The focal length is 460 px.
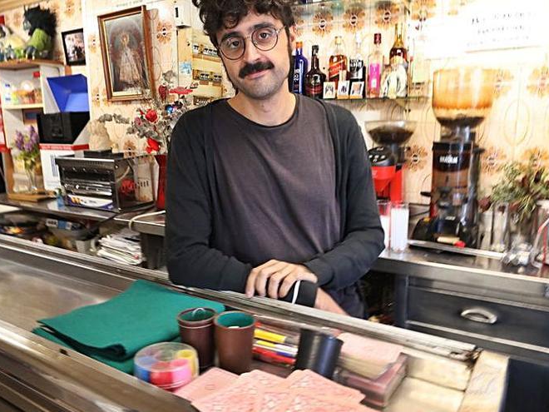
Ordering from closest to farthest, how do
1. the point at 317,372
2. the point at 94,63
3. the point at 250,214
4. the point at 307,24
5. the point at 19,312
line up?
the point at 317,372
the point at 19,312
the point at 250,214
the point at 307,24
the point at 94,63

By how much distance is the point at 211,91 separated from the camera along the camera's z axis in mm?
2885

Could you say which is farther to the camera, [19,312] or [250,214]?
[250,214]

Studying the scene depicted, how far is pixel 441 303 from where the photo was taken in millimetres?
1782

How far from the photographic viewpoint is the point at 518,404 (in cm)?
163

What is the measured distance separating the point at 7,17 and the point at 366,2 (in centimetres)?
316

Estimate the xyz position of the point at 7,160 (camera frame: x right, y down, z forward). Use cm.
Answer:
(-236, -40, 402)

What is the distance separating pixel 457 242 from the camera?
74.2 inches

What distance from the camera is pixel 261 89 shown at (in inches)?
51.7

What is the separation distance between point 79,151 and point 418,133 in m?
2.25

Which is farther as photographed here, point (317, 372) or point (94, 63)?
point (94, 63)

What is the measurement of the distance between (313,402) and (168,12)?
2.71 m

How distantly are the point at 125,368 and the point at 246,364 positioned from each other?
0.68 ft

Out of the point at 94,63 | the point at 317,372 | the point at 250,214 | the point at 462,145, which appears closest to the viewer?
the point at 317,372

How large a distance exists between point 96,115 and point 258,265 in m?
2.52

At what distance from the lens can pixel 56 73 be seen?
141 inches

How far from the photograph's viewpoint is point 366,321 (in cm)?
93

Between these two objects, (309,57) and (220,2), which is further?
(309,57)

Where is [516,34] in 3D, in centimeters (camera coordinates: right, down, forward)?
(108, -76, 207)

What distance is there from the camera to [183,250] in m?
1.28

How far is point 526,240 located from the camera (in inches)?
74.7

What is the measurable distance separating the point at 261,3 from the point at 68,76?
280 cm

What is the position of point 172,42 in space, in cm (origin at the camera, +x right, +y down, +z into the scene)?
(-63, -101, 284)
